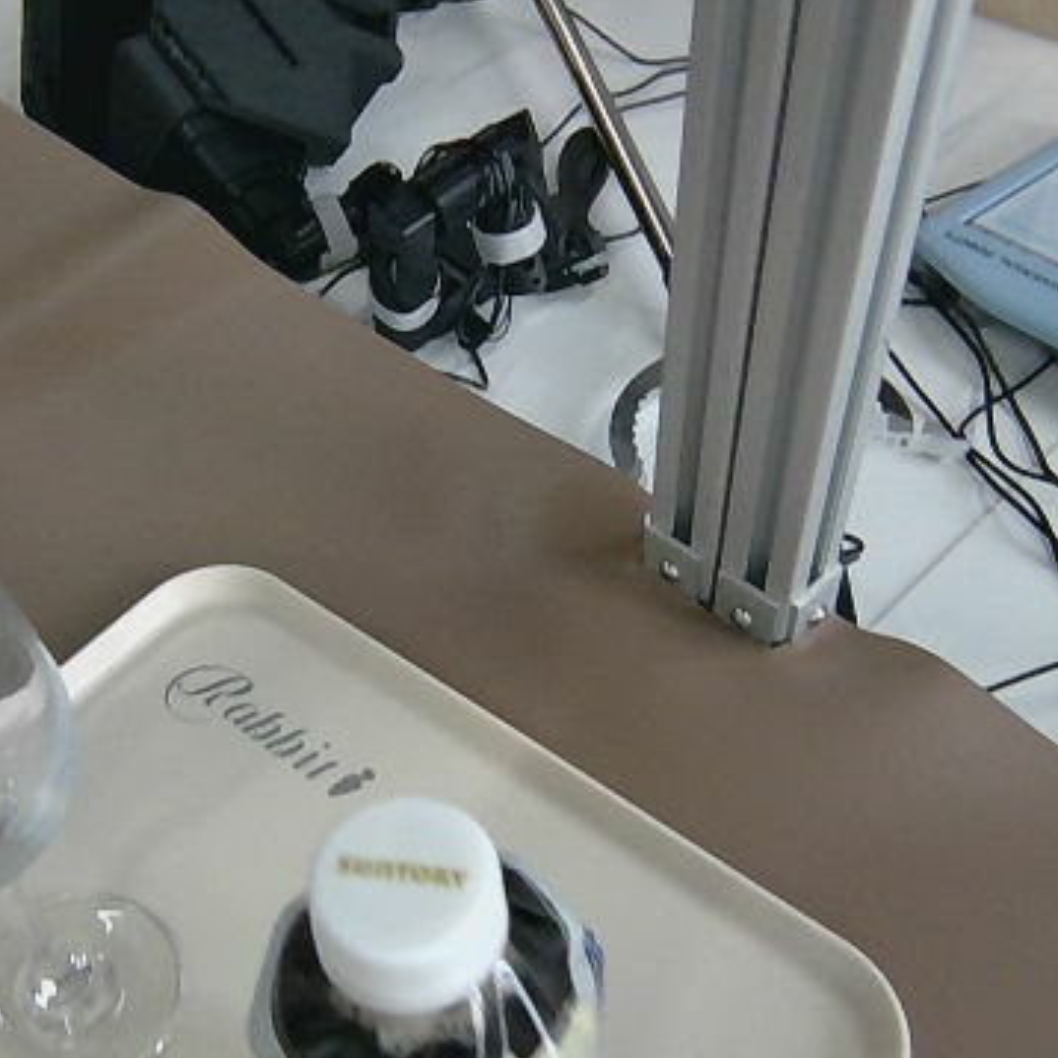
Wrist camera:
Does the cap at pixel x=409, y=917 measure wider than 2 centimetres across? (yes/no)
yes
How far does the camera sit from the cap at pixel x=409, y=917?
~9.5 inches
